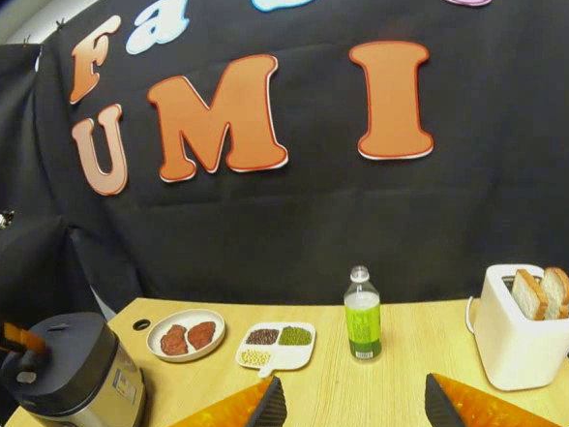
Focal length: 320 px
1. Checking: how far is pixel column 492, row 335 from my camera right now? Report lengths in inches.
14.6
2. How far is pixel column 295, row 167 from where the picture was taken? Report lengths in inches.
27.0
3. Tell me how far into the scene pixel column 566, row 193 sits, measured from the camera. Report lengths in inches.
19.7
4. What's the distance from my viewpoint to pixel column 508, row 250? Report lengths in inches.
23.1
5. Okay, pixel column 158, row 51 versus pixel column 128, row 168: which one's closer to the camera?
pixel column 158, row 51
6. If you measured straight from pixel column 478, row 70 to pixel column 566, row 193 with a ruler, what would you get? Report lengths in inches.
15.4
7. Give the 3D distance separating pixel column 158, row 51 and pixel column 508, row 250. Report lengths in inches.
42.2
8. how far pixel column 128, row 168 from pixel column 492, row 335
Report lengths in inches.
38.3
